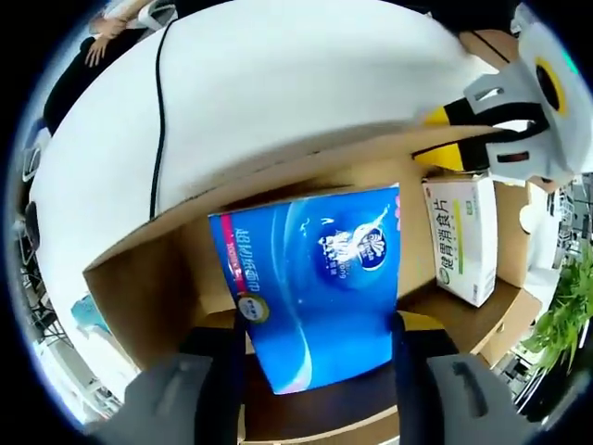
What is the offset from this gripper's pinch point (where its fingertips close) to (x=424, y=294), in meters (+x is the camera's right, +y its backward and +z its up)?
(0.111, -0.044, -0.017)

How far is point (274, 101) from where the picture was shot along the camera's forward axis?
13.4 cm

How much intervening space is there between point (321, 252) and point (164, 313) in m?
0.108

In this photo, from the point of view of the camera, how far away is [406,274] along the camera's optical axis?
6.62 inches

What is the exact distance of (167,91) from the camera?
111mm

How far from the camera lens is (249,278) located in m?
0.084

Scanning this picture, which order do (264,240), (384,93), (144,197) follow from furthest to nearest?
1. (384,93)
2. (144,197)
3. (264,240)

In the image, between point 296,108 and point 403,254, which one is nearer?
point 296,108

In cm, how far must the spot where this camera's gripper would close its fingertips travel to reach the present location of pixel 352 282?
4.8

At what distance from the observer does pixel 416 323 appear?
82 millimetres

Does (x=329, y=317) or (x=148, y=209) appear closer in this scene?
(x=329, y=317)

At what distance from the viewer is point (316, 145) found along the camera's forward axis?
0.145 metres

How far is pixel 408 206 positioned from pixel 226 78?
0.643 ft

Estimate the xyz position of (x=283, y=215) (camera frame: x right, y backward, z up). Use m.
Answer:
(-0.011, -0.082, 0.004)

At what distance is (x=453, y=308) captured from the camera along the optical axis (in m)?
0.136

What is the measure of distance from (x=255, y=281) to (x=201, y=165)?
104 millimetres

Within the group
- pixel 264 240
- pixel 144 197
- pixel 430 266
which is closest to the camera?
pixel 264 240

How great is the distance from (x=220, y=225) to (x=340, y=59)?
0.184m

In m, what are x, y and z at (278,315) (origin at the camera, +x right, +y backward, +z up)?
(-0.015, -0.088, -0.044)

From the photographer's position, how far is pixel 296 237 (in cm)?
8.4

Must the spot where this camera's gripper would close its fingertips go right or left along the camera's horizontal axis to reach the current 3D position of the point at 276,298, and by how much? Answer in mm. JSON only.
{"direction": "left", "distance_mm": 27}

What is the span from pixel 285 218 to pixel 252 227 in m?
0.015

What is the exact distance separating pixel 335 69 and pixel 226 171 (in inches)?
5.31

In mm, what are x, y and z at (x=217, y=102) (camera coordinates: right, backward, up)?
(-76, -125, 102)

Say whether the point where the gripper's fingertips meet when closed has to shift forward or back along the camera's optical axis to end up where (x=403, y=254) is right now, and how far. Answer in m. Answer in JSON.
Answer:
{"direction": "forward", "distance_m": 0.036}

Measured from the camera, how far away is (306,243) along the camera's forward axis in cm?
8.5

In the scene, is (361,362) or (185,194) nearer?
(361,362)
